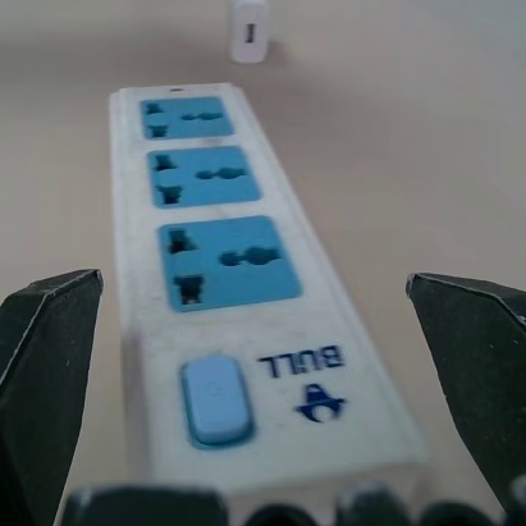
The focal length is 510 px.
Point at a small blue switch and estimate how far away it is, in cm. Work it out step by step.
Pixel: (218, 410)
Edges: (207, 357), (225, 445)
Apparent span = sqrt((225 - 207)**2 + (445 - 357)**2) = 90 px
Physical span ~ 1.8 cm
Distance = focal length * physical span / apparent span = 510 * 1.8 / 90 = 10.2 cm
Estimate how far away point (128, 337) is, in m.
0.114
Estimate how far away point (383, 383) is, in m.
0.106
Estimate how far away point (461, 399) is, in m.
0.086
